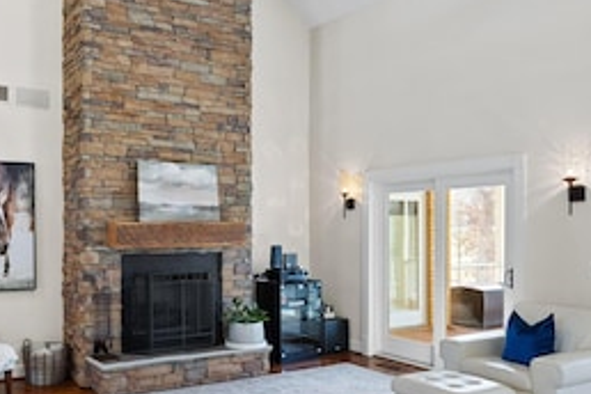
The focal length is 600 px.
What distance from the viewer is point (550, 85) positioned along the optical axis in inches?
209

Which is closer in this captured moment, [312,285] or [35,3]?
[35,3]

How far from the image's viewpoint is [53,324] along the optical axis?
5.71 m

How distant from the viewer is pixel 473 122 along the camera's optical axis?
5.89 metres

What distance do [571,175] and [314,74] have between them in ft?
11.2

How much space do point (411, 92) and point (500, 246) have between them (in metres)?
1.79

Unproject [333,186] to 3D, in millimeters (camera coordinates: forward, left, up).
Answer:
(7375, -383, 109)

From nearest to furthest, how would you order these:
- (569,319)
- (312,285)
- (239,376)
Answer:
1. (569,319)
2. (239,376)
3. (312,285)

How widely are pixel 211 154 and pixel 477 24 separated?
2764mm

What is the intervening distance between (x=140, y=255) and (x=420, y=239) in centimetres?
298

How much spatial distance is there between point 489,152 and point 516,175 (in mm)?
343

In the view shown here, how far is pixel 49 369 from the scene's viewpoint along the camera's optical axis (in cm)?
526

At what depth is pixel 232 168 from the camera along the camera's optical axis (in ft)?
20.9

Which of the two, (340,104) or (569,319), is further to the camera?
(340,104)

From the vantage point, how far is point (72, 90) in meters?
5.72

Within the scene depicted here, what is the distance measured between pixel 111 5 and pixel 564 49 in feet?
12.9

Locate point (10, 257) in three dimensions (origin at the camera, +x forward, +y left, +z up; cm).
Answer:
(547, 278, -59)

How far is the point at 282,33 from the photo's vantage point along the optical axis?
7.57 meters

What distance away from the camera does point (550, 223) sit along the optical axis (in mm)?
5333

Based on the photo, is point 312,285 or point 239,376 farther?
point 312,285

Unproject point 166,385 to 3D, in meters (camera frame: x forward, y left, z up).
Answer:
(5.29, 1.20, -1.72)

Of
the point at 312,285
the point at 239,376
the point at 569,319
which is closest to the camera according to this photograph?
the point at 569,319

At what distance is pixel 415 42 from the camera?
6.41 m
